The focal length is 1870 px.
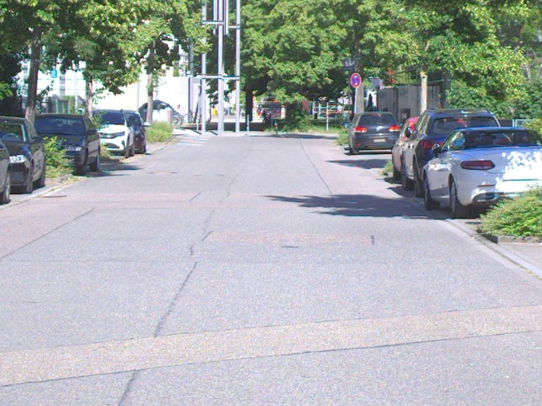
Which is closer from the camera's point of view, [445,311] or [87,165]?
[445,311]

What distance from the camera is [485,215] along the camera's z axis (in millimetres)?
28975

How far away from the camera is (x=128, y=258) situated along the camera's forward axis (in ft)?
66.5

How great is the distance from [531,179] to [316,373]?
16.6 metres

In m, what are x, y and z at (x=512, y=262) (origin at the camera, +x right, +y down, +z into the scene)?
(2.66, 0.65, 20.55)

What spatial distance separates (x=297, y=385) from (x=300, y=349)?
1.55 metres

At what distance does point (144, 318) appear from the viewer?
1433 cm

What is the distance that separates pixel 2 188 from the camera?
29.5 meters

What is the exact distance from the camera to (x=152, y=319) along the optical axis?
47.1 feet

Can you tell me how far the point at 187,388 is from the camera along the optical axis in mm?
10641

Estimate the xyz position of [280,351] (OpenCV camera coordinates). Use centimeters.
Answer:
(6, 96, 1222)

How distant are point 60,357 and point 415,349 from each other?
240 centimetres

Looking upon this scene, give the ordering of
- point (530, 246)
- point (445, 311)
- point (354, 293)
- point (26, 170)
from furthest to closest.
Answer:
point (26, 170)
point (530, 246)
point (354, 293)
point (445, 311)

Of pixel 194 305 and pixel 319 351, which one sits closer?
pixel 319 351

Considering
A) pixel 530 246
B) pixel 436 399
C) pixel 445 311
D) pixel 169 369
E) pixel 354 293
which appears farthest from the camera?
pixel 530 246

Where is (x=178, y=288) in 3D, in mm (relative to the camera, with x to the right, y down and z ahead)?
(-821, 763, 16755)

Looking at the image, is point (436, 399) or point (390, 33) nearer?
point (436, 399)

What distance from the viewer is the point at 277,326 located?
13897mm

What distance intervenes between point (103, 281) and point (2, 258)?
2.87 m

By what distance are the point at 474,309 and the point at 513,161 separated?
12558mm

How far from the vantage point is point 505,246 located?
22871 mm

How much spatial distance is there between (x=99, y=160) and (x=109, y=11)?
6.83 metres

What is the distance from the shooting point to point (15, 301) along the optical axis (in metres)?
15.7
